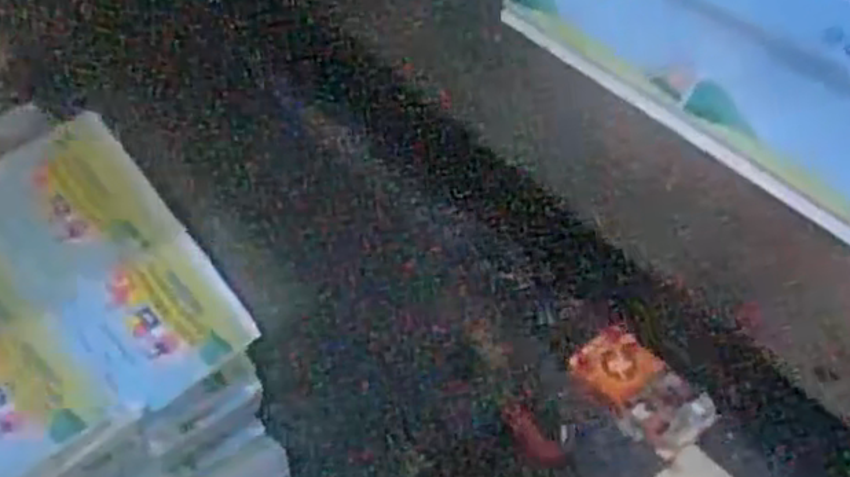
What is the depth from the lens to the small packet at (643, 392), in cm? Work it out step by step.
Edges: (580, 345), (696, 441)
Physical size across the view ≈ 10.8 cm
Size in the image = √((696 − 580)² + (441 − 345)²) = 151 px
Focal length ≈ 920 px
Distance from the camera = focal length × physical size ÷ size in the image = 920 × 10.8 ÷ 151 = 65.8 cm
